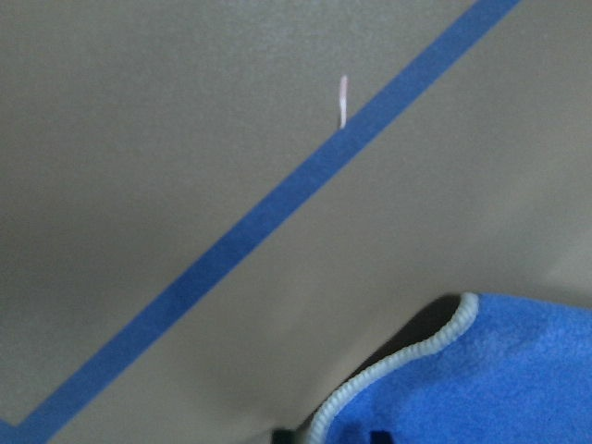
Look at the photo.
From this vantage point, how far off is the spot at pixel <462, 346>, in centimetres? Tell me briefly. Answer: 15.5 centimetres, roughly.
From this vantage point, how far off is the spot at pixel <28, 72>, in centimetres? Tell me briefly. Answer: 10.5 centimetres, roughly.
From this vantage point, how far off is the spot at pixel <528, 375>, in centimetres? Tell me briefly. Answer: 16.9 centimetres, roughly.
